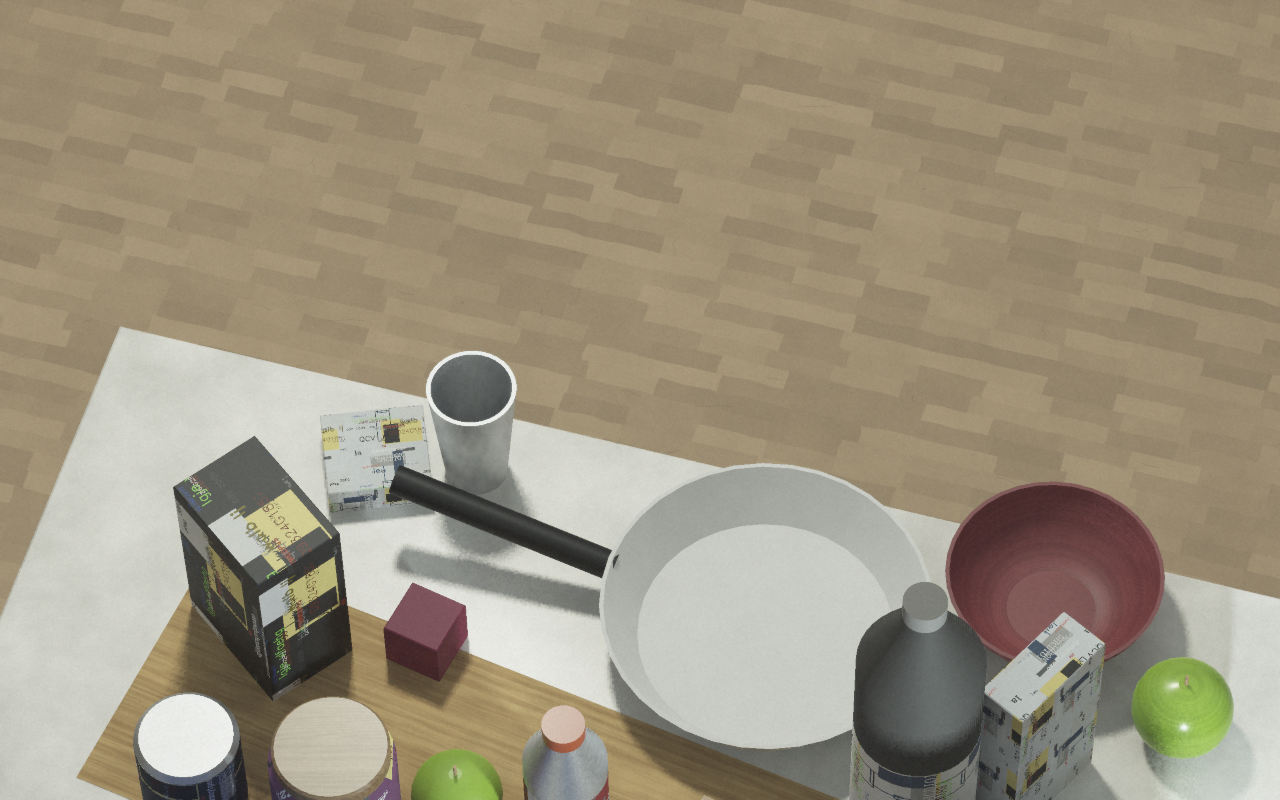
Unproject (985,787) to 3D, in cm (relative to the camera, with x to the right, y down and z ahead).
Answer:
(24.3, 27.2, 366.4)

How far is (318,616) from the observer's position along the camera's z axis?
12.180 feet

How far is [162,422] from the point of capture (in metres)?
3.89

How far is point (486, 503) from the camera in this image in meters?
3.78

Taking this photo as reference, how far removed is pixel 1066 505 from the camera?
3.80 m

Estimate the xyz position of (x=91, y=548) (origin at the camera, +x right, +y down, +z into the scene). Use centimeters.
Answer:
(-40.3, 10.9, 383.3)

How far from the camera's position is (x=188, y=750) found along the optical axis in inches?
142.16

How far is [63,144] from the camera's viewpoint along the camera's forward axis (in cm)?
510.9

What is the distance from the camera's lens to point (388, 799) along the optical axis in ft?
11.86

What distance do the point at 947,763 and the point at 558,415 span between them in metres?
1.44

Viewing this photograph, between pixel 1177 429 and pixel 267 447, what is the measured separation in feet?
4.25

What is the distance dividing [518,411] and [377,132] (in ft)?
1.17

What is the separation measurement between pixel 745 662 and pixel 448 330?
1267 millimetres

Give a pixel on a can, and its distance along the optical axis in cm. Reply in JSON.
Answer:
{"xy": [189, 750], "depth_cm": 361.1}

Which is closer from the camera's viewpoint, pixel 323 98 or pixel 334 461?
pixel 334 461

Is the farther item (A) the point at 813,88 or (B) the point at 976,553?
(A) the point at 813,88

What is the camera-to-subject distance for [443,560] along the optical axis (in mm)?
3824

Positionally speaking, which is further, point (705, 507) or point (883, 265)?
point (883, 265)
